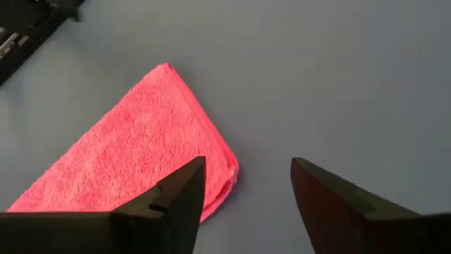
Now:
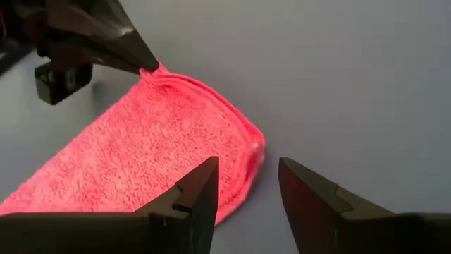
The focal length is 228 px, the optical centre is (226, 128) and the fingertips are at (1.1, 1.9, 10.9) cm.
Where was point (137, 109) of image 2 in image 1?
[127, 118]
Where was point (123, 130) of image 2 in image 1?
[115, 139]
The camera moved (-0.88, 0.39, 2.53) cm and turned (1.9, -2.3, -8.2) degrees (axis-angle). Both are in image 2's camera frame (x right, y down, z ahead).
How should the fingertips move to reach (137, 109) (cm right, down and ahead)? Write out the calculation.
In image 1: (127, 118)
Lens distortion: small
With the camera's turn undone = (127, 118) rotated by (-1.9, 2.3, 8.2) degrees = (140, 113)
Shift in y = 113 - 109 = 4 px, too small to triangulate
Estimated depth: about 19.7 cm
Right of the camera = (x - centre x) * depth / focal length = (137 - 226) * 19.7 / 228 = -7.7 cm
Down from the camera = (y - centre y) * depth / focal length = (109 - 128) * 19.7 / 228 = -1.6 cm
Offset = (right, down, depth) - fingertips = (-7.7, -1.6, 19.7) - (1.1, 1.9, 10.9) = (-8.8, -3.5, 8.8) cm
Would the fingertips close on that exact spot? no
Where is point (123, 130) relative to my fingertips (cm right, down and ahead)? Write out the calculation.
In image 1: (115, 139)
Lens distortion: small
With the camera's turn undone = (115, 139) rotated by (-1.9, 2.3, 8.2) degrees = (125, 131)
Shift in x = 125 - 123 = 2 px, too small to triangulate
Estimated depth: about 19.5 cm
Right of the camera = (x - centre x) * depth / focal length = (123 - 226) * 19.5 / 228 = -8.8 cm
Down from the camera = (y - centre y) * depth / focal length = (130 - 128) * 19.5 / 228 = 0.2 cm
Offset = (right, down, depth) - fingertips = (-8.8, 0.2, 19.5) - (1.1, 1.9, 10.9) = (-9.9, -1.7, 8.6) cm
Would the fingertips close on that exact spot? no
